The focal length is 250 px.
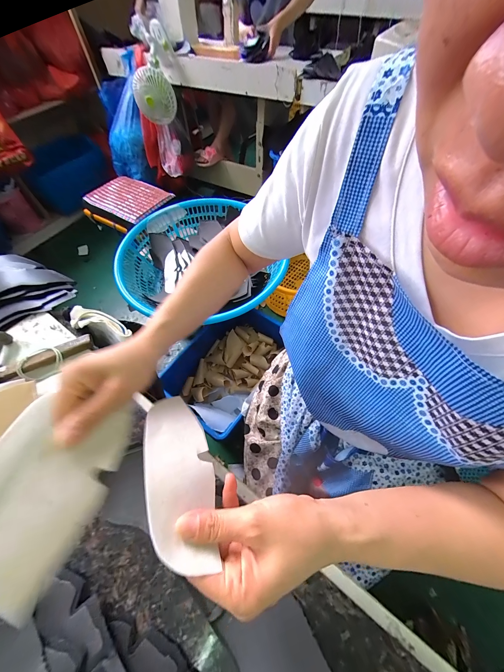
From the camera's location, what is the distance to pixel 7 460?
28.5 cm

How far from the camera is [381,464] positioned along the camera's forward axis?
1.155ft

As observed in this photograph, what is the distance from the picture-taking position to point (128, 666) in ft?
0.72

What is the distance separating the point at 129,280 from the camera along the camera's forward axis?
2.511ft

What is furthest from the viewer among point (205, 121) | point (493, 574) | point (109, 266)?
point (205, 121)

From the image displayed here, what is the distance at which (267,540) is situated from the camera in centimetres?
18.6

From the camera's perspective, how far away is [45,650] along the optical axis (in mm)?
215

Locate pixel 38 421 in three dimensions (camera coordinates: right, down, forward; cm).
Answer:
(-27.0, 10.7, 31.1)

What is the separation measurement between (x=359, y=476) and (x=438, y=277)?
29.2 cm

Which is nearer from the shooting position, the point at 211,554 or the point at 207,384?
the point at 211,554

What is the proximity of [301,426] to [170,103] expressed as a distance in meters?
1.47

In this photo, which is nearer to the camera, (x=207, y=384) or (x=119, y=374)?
(x=119, y=374)

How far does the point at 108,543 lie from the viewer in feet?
0.88

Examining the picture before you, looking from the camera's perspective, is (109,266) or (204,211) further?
(109,266)

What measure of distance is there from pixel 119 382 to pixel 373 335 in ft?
0.82

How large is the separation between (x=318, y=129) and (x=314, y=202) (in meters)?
0.06

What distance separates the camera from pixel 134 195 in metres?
0.99

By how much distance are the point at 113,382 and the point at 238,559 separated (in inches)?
7.26

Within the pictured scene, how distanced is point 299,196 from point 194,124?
205.5 centimetres

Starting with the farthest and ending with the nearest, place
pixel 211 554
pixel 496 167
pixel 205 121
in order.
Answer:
1. pixel 205 121
2. pixel 211 554
3. pixel 496 167

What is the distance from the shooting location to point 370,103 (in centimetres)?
17.4

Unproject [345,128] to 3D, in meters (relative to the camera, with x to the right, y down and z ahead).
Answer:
(0.071, -0.160, 0.187)

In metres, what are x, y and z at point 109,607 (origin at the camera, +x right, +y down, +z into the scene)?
(-0.137, 0.262, 0.244)
